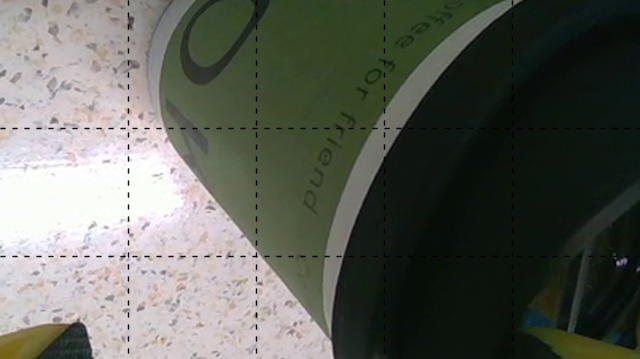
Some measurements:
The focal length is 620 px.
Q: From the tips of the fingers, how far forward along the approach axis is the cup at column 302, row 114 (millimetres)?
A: 28 millimetres
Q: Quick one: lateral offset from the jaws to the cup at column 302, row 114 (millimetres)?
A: 1 millimetre to the right
